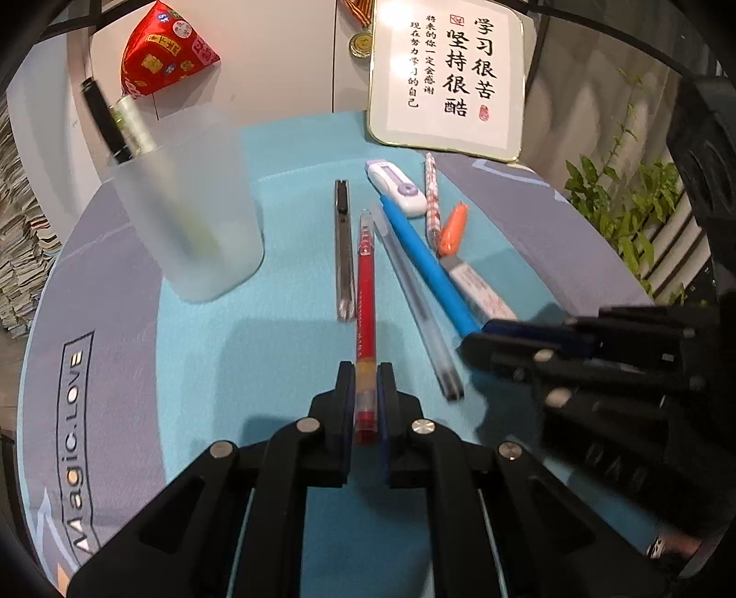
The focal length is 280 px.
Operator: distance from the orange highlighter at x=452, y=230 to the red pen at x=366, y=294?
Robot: approx. 7.9 centimeters
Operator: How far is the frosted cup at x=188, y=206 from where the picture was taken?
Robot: approx. 10.1 centimeters
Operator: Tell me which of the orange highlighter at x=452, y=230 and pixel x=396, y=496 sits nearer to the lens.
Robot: pixel x=396, y=496
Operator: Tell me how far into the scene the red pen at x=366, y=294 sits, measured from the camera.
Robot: approx. 15.1 centimeters
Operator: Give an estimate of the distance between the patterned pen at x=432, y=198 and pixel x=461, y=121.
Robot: approx. 15.2 centimeters
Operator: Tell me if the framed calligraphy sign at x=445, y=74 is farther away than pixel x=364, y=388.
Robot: yes
